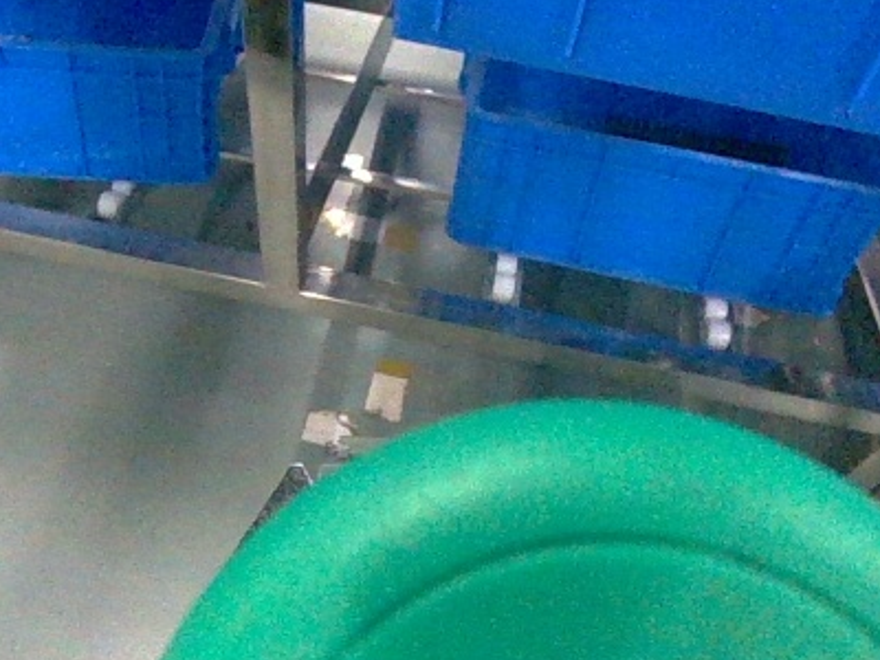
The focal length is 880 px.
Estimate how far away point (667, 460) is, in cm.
8.6
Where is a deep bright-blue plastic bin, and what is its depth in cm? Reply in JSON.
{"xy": [617, 181], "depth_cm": 86.1}
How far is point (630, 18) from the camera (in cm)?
41.6
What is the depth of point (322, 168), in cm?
96.8
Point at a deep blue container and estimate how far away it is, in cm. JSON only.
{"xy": [78, 67], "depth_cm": 87.7}
